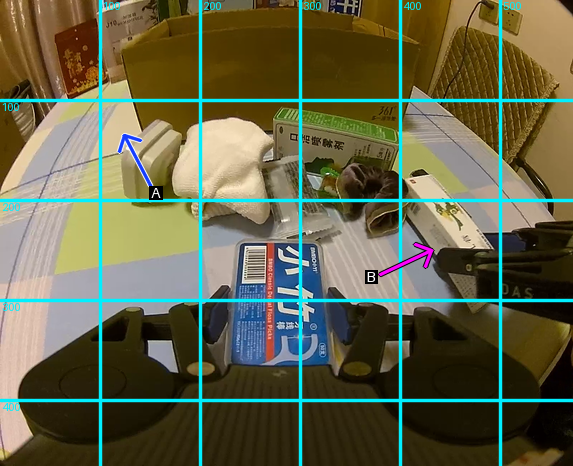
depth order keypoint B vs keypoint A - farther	Keypoint A
